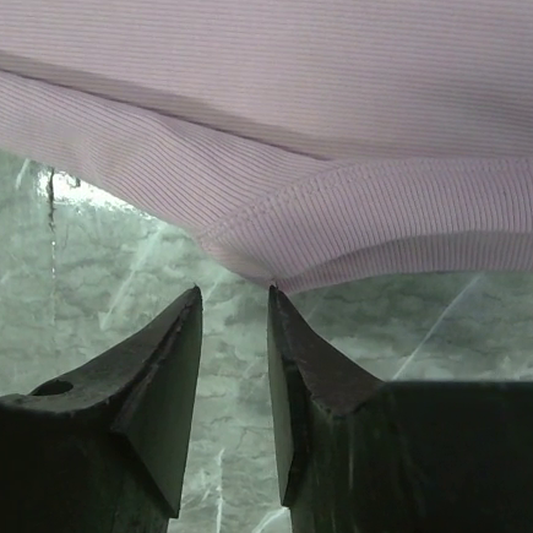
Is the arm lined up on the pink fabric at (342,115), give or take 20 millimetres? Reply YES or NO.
NO
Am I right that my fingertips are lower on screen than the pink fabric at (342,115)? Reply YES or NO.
YES.
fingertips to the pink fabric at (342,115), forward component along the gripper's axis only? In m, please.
It's 0.046 metres.
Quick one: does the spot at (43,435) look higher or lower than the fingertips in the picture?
The spot at (43,435) is lower in the picture.
